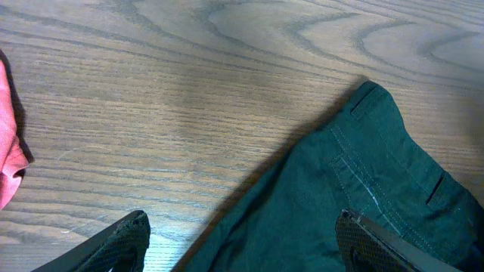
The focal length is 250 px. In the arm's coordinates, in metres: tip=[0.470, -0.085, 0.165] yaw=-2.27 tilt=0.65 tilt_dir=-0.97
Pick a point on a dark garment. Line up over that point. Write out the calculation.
Dark garment: pixel (357, 166)
Where the gripper would land: (209, 194)
Gap right in the picture ≈ 0.169 m
Gap up in the picture ≈ 0.031 m
Picture right, in the arm's axes = (cos(yaw), sin(yaw)) = (cos(-2.27), sin(-2.27)) = (-0.644, -0.765)
Picture up, in the arm's axes = (-sin(yaw), cos(yaw)) = (0.765, -0.644)
Move = gap right × picture right + gap up × picture up = 0.169 × (-0.644, -0.765) + 0.031 × (0.765, -0.644) = (-0.085, -0.149) m
Target = tip + move = (0.470, -0.085) + (-0.085, -0.149) = (0.385, -0.234) m
Distance to move = √((-0.085)² + (-0.149)²) = 0.172 m
Lined up to begin with (within 0.02 m)? 0.172 ≥ 0.02, so no
